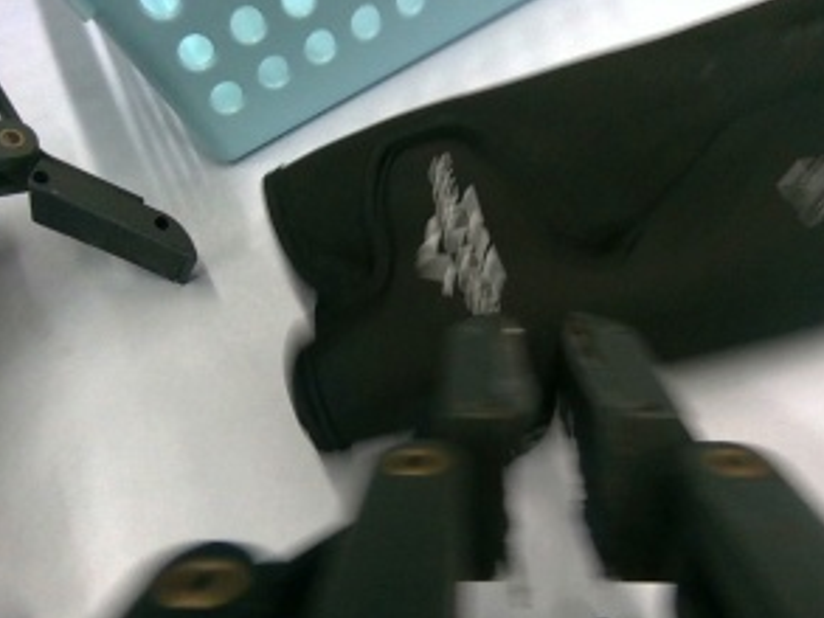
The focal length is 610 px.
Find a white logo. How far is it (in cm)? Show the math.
Location: (459, 248)
Edges: (420, 251), (483, 228)
Size in the image = sqrt((483 - 420)^2 + (251 - 228)^2) = 67 px
Actual size: about 1.5 cm
Depth = focal length * actual size / size in the image = 610 * 1.5 / 67 = 13.7 cm
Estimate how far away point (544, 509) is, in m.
0.13
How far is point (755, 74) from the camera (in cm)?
15.1
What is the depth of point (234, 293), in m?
0.17
